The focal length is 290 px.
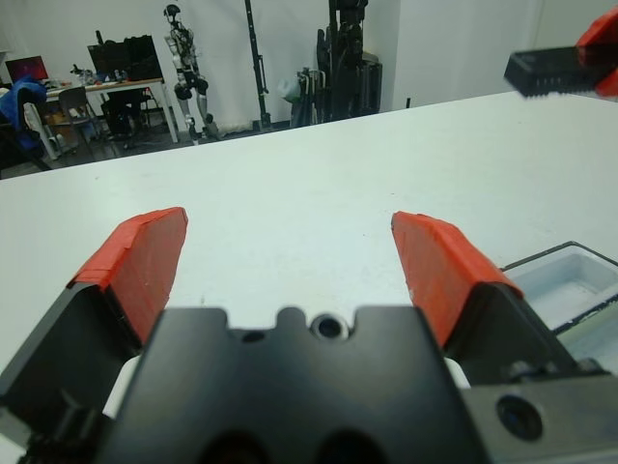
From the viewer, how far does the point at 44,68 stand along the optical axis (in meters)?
2.580

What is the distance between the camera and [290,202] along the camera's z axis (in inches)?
13.05

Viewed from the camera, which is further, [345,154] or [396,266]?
[345,154]

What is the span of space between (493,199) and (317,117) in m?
2.309

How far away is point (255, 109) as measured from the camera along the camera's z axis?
2.797m

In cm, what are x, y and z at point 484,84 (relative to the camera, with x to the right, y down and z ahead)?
(140.0, -114.3, 207.5)

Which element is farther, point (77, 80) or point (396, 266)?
point (77, 80)

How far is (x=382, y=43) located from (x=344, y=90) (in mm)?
581

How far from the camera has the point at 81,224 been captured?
32.2 cm

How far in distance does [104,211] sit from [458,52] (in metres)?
2.489

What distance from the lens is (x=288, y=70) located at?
2.645 metres

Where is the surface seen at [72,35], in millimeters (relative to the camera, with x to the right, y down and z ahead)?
(-2000, -1908, 2598)

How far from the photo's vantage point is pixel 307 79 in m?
2.279

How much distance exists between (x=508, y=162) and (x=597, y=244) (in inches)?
7.52

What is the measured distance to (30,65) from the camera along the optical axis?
2.435m

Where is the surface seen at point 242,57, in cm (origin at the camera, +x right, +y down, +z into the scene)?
(-42.0, -163.6, 255.8)

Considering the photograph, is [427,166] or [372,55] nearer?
[427,166]

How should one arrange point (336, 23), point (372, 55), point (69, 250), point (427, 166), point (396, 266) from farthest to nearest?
point (372, 55) → point (336, 23) → point (427, 166) → point (69, 250) → point (396, 266)

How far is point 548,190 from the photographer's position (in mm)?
316

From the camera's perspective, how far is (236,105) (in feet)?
9.049

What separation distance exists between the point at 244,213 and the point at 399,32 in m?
2.258

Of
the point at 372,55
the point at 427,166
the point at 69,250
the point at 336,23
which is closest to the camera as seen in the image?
the point at 69,250

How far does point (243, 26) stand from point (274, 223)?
2.830 metres
